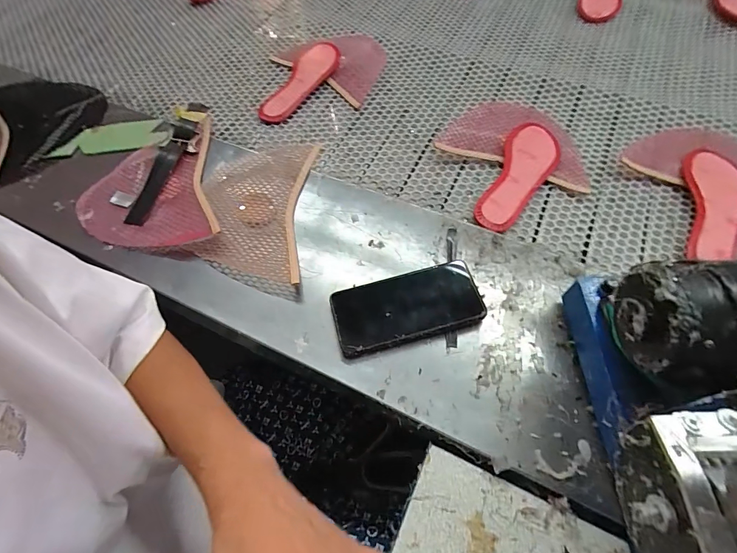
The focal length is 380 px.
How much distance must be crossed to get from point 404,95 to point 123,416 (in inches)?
24.62

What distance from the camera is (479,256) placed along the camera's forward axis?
46.3cm

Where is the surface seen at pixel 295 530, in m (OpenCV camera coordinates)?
(-0.047, 0.163, 0.242)

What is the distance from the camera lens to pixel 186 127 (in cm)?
58.3

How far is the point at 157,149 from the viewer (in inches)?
22.31

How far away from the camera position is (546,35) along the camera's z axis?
2.476 ft

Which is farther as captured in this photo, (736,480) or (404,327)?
(404,327)

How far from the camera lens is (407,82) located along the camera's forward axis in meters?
0.684

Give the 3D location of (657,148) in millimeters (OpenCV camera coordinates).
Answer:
(444, -196, 576)

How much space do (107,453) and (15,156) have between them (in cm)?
57.5

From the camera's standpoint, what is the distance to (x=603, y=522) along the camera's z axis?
33.0 centimetres

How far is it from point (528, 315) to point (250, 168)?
16.78 inches

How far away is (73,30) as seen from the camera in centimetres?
76.2

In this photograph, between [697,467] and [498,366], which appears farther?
[498,366]

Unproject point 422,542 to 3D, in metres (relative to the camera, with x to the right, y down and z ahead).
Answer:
(0.048, 0.234, 0.329)

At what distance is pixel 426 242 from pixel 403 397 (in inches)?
7.62

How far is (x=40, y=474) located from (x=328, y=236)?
34.7 centimetres

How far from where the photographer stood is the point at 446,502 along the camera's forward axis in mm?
343

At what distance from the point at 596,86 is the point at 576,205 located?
0.277 meters

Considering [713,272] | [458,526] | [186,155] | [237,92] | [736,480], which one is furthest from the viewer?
[237,92]

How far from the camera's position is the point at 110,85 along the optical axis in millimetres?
689

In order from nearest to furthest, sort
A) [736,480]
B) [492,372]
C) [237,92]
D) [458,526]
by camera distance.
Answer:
[736,480] < [458,526] < [492,372] < [237,92]

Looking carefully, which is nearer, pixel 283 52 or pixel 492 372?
pixel 492 372
